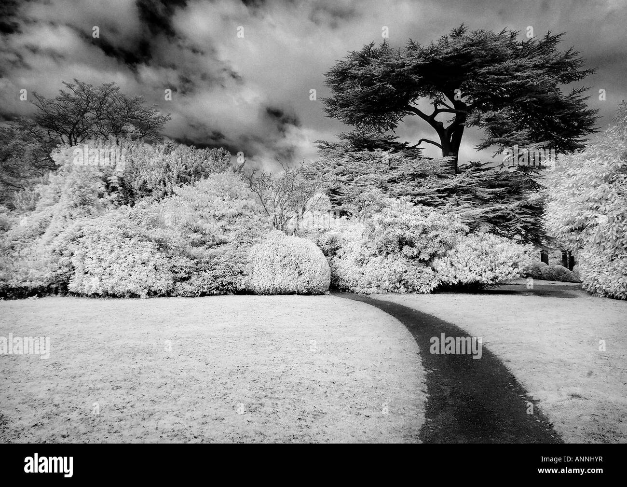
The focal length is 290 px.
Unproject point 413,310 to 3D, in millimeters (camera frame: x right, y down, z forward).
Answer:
(2773, 1857, 8016)

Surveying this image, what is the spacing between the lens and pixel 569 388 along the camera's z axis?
3.36 metres

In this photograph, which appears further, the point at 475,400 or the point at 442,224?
the point at 442,224

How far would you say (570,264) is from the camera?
26266mm

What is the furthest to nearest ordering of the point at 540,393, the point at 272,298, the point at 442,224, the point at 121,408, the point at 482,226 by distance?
1. the point at 482,226
2. the point at 442,224
3. the point at 272,298
4. the point at 540,393
5. the point at 121,408

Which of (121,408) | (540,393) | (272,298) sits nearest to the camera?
(121,408)

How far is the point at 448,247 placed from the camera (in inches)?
453

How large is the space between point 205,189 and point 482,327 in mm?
9842

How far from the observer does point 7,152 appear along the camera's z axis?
14234 millimetres

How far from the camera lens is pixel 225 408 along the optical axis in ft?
9.25

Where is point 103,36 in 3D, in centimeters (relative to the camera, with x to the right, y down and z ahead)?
(-502, -493, 691)

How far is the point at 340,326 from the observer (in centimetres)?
599

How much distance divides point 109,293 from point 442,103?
18882mm

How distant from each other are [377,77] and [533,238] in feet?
38.8

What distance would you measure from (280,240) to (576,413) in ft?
28.8

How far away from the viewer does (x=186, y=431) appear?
2432 millimetres

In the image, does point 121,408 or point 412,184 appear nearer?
point 121,408

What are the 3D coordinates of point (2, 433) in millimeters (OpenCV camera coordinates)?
(-2600, 1583, 2416)

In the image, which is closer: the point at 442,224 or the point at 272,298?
the point at 272,298

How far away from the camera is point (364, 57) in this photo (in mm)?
16188

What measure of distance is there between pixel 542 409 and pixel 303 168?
15729mm

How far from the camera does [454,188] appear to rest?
50.5 ft

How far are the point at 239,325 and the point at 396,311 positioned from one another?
425 cm
